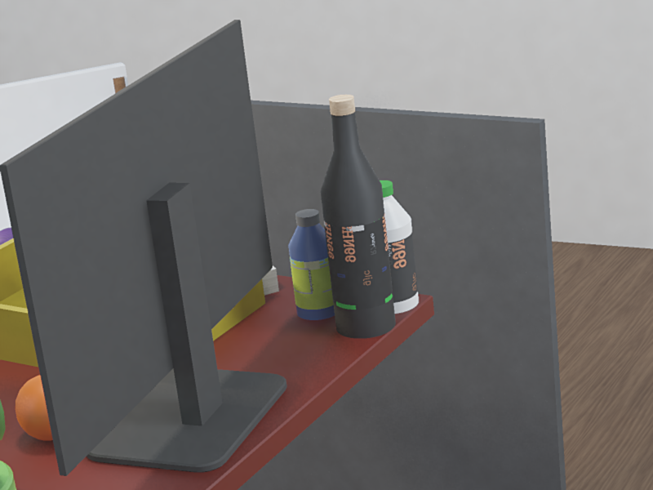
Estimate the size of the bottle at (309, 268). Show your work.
Actual span ≈ 14.4 cm
Edge pixels: (303, 210), (316, 320)
Span in the image = √((316 - 303)² + (320 - 210)²) = 111 px
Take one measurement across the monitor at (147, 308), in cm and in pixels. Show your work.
Actual span ≈ 40.9 cm
Edge pixels: (119, 91), (169, 469)
Span in the image = √((169 - 119)² + (469 - 91)²) = 381 px
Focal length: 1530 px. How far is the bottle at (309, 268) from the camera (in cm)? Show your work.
Depth = focal length · actual span / span in the image = 1530 · 14.4 / 111 = 198.5 cm
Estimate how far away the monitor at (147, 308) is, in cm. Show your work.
Depth = focal length · actual span / span in the image = 1530 · 40.9 / 381 = 164.2 cm
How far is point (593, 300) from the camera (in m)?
4.112
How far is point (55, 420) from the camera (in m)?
1.480
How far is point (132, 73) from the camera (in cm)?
498.0
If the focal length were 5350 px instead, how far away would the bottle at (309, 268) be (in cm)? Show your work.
Depth = focal length · actual span / span in the image = 5350 · 14.4 / 111 = 694.1 cm
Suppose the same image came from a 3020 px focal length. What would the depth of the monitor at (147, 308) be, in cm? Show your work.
Depth = focal length · actual span / span in the image = 3020 · 40.9 / 381 = 324.2 cm
